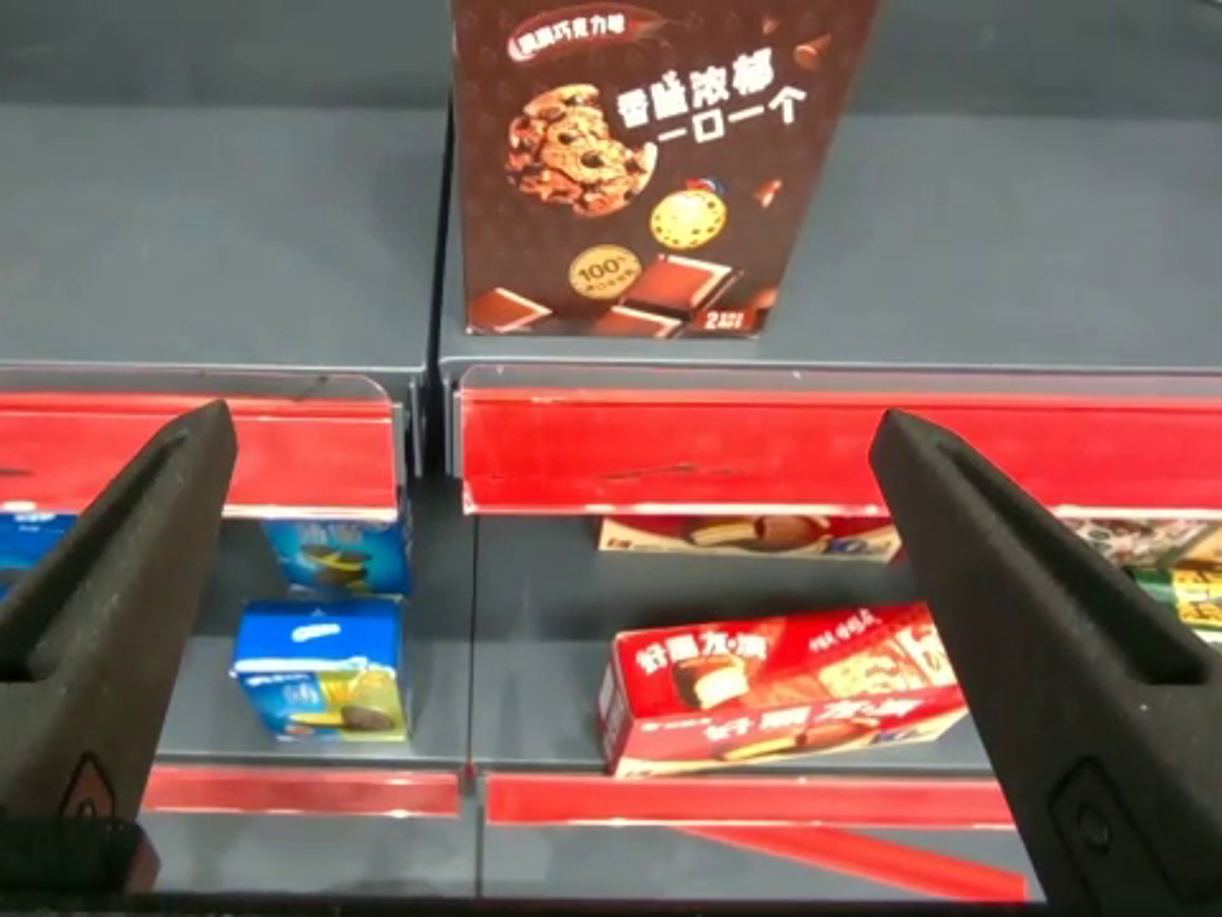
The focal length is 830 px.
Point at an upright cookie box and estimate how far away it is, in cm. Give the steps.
Position in the image: (665, 166)
Edges: (456, 169), (821, 169)
Span in the image = 821 - 456 = 365 px
True span ~ 9.1 cm
Distance from the camera = focal length * true span / span in the image = 830 * 9.1 / 365 = 20.7 cm
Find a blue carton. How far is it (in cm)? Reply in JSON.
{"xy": [322, 668], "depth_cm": 48.6}
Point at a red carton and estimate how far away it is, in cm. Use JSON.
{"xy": [785, 689], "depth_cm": 49.3}
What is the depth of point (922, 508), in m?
0.111
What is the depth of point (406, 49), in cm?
37.1
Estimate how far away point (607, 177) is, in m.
0.209
